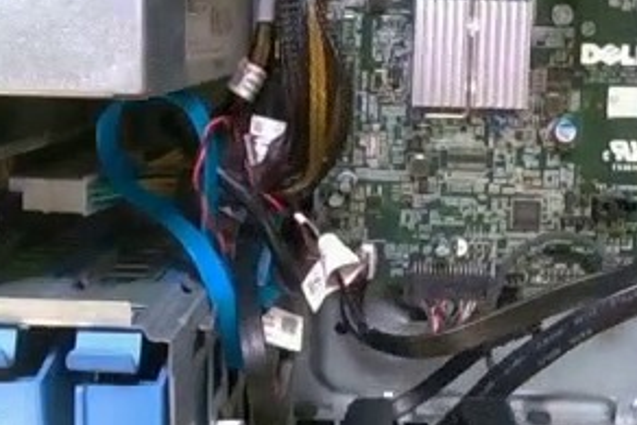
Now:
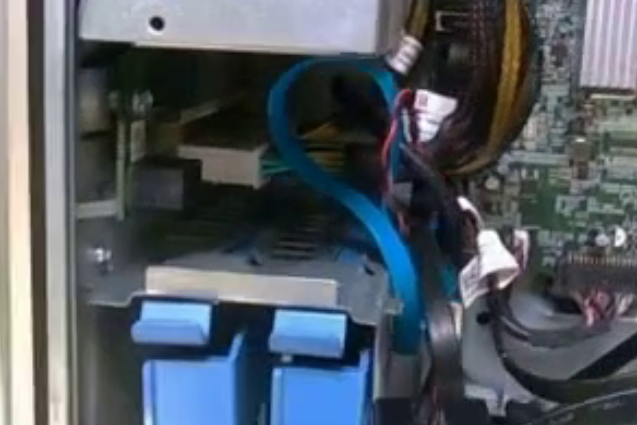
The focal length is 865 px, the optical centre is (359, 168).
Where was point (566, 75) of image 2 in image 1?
[402, 96]
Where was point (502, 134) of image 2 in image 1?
[319, 156]
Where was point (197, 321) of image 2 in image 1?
[1, 345]
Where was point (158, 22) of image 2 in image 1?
out of view
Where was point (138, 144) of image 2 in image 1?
out of view
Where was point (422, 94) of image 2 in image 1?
[257, 120]
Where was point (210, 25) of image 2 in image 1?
out of view
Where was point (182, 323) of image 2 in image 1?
out of view
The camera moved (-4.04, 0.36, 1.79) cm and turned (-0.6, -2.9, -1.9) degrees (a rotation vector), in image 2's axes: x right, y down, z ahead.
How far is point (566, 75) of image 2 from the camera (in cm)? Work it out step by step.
Same point in image 1: (402, 96)
Lens distortion: small
Corrected for the turn = (402, 96) rotated by (0.6, 2.9, 1.9) degrees = (449, 89)
Disparity in x = 449 - 566 = -117 px
Pixels from centre = 449 - 359 = 90 px
Depth = (focal length * move right - pixels from centre * move ahead) / disparity = (865 * (-4.04) - 90 * 1.79) / (-117) = (-3494.6 - 161.1) / (-117) = -3655.7 / (-117) = 31.2 cm
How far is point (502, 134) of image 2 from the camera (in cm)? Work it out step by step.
Same point in image 1: (319, 156)
Lens distortion: small
Corrected for the turn = (319, 156) rotated by (0.6, 2.9, 1.9) degrees = (363, 146)
Disparity in x = 363 - 502 = -139 px
Pixels from centre = 363 - 359 = 4 px
Depth = (focal length * move right - pixels from centre * move ahead) / disparity = (865 * (-4.04) - 4 * 1.79) / (-139) = (-3494.6 - 7.16) / (-139) = -3501.76 / (-139) = 25.2 cm
